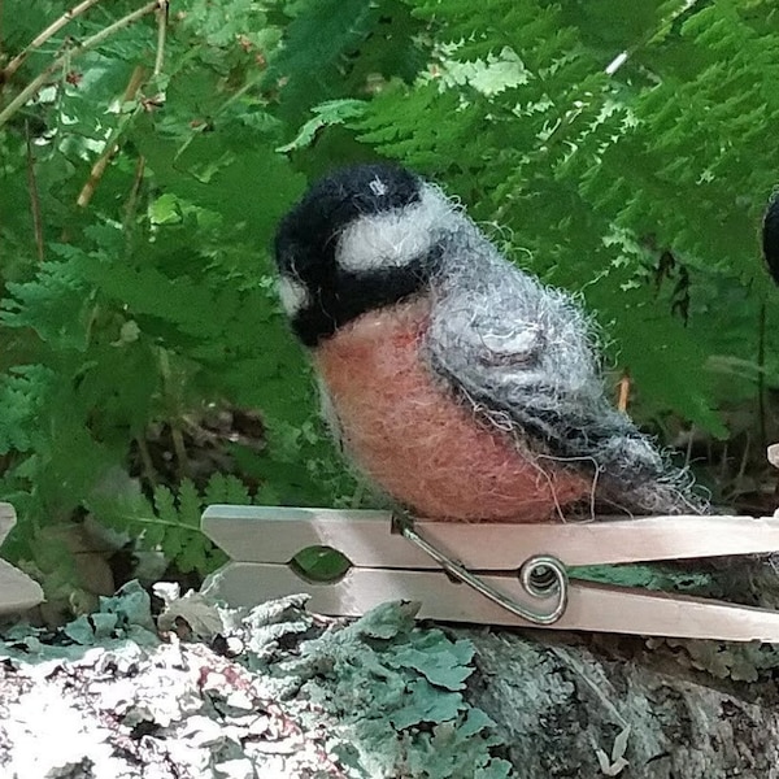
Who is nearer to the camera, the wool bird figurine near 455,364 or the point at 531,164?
The wool bird figurine near 455,364.
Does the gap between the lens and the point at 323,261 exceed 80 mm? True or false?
True.
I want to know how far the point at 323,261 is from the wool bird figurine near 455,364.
Approximately 17 mm.
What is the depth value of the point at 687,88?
Approximately 215 mm.
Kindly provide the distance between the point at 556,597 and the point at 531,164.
Approximately 56 mm.
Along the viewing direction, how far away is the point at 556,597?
Approximately 197 mm.
